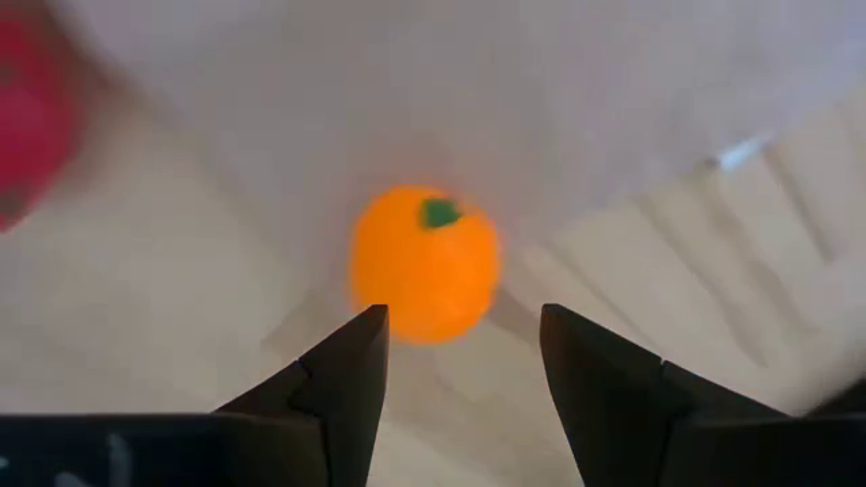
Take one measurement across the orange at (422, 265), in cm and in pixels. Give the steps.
Physical size: about 5.4 cm
Edge pixels: (354, 231), (491, 299)
Apparent size = sqrt((491 - 354)^2 + (299 - 231)^2) = 153 px
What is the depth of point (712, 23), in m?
0.157
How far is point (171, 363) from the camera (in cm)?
19.0
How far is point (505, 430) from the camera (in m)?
0.241
